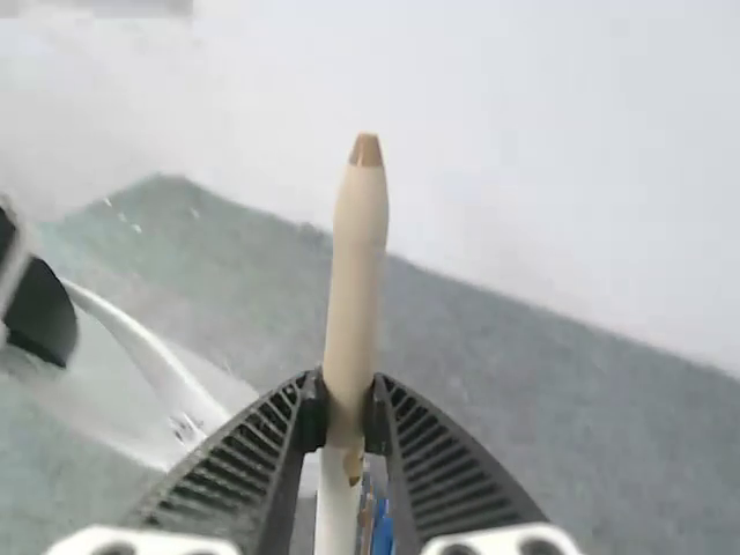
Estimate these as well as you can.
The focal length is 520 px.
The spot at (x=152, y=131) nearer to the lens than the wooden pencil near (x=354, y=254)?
No.
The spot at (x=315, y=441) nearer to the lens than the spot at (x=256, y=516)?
No.
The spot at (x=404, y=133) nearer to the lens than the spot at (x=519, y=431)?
No.
